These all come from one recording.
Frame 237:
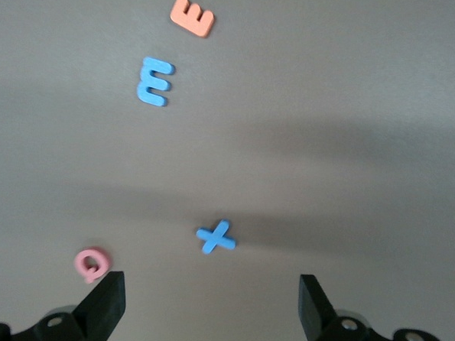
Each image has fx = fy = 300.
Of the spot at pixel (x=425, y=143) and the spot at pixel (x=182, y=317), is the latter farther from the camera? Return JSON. {"answer": true}
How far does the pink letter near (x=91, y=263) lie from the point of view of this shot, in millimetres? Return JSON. {"answer_mm": 302}
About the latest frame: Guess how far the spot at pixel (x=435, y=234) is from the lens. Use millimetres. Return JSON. {"answer_mm": 269}
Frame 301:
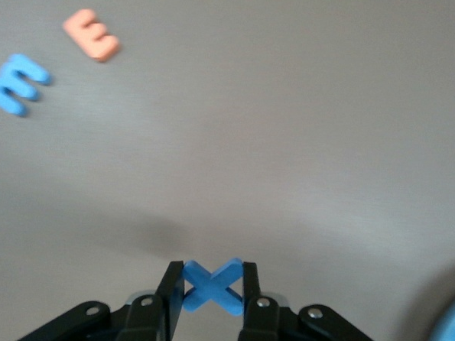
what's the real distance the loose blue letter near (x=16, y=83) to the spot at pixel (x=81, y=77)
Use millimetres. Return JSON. {"answer_mm": 41}
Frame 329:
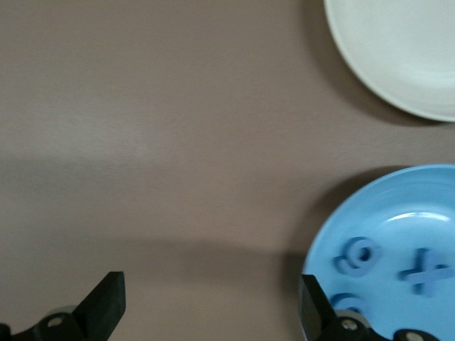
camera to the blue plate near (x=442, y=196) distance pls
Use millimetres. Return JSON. {"answer_mm": 225}
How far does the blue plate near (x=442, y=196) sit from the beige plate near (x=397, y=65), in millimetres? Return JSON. {"answer_mm": 108}
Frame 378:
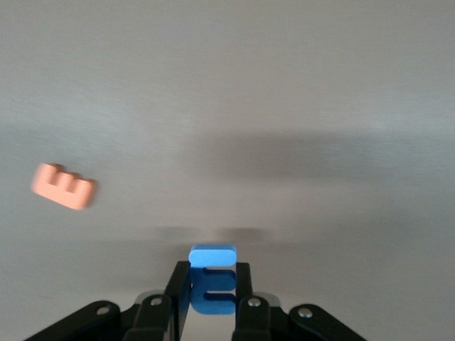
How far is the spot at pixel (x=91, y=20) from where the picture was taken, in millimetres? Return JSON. {"answer_mm": 182}
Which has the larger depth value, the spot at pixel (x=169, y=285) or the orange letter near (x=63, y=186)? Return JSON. {"answer": "orange letter near (x=63, y=186)"}
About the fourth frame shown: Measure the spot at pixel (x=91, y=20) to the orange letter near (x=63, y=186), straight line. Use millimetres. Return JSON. {"answer_mm": 103}
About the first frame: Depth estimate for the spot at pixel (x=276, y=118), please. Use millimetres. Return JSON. {"answer_mm": 256}
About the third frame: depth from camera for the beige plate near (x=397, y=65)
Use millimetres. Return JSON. {"answer_mm": 231}
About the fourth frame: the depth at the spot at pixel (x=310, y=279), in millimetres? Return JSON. {"answer_mm": 199}
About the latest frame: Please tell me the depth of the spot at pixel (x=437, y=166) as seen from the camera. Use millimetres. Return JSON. {"answer_mm": 192}
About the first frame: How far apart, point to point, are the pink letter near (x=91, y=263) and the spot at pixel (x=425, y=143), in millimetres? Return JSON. {"answer_mm": 336}
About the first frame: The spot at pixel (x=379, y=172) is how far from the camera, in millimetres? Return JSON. {"answer_mm": 260}
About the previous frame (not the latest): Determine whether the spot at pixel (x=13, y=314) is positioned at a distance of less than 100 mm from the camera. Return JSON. {"answer": false}
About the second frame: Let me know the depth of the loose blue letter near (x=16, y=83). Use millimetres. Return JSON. {"answer_mm": 198}
